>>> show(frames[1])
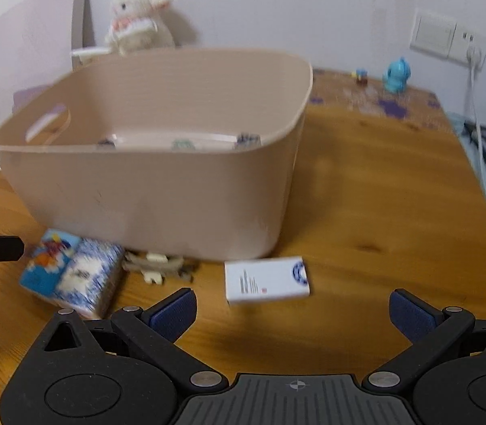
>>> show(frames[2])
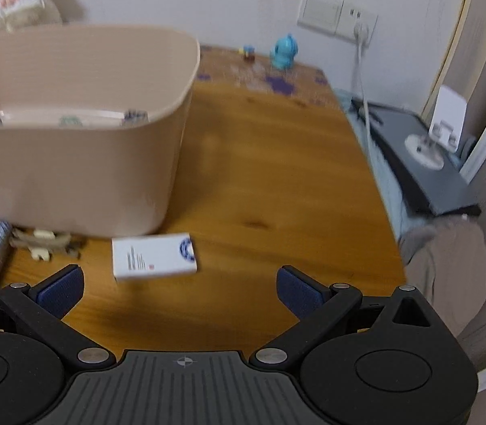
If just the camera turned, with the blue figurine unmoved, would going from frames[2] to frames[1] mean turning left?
Yes.

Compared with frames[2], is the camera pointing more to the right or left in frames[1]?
Left.

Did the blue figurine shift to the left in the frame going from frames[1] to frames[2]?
Yes.

